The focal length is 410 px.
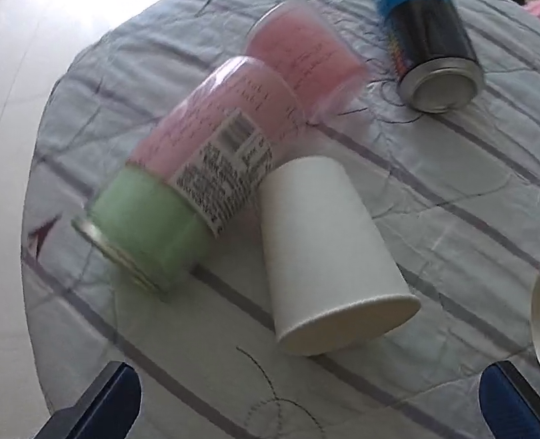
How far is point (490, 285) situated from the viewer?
23.5cm

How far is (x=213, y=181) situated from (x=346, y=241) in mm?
71

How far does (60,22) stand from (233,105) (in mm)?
1637

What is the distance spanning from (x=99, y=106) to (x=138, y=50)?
0.062m

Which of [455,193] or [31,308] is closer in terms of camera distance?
[31,308]

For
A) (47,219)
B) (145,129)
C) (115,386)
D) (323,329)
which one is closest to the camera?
(115,386)

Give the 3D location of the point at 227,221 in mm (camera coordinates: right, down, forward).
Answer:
(-23, 1, 217)

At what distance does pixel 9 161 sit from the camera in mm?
1128

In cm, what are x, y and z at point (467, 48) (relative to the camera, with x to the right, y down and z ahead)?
(13.5, -12.3, 24.7)

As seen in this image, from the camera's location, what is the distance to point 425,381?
21.3 centimetres

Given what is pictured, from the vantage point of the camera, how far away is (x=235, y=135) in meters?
0.207

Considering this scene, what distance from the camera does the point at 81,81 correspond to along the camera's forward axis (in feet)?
0.990

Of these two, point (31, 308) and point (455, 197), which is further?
point (455, 197)

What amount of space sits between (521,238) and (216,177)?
0.209 metres

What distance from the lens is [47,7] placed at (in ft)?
4.732

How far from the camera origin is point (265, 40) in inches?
9.82

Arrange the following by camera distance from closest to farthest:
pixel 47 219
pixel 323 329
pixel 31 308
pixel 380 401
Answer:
pixel 323 329 → pixel 380 401 → pixel 31 308 → pixel 47 219

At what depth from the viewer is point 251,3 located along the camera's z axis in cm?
33.5

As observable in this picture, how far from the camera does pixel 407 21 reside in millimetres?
261

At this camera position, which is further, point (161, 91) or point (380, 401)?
point (161, 91)

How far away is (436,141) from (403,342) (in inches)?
5.82

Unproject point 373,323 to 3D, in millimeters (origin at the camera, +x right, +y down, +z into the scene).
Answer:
(49, 49, 188)

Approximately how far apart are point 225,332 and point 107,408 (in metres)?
0.137
